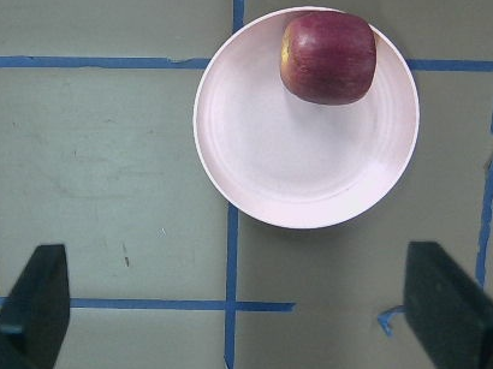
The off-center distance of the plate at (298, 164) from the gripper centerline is 0.077 m to the right.
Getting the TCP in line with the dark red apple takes 0.084 m to the right and 0.039 m up.
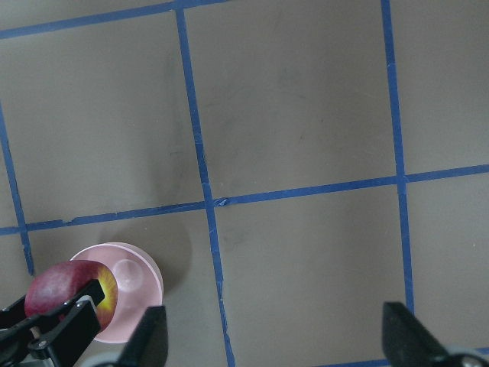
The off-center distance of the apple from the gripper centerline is 0.194 m to the left.
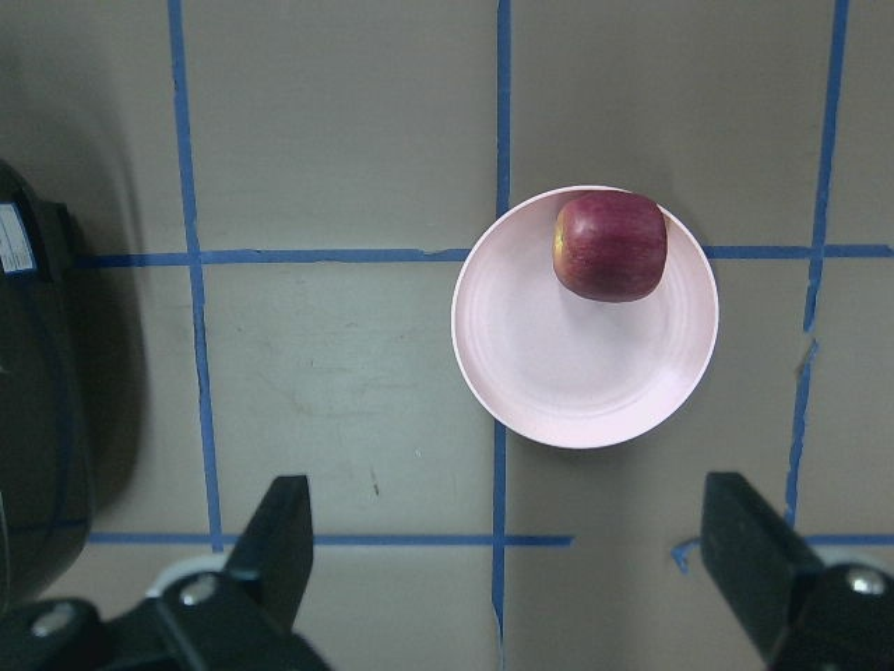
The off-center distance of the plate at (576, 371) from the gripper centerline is 0.073 m to the right.
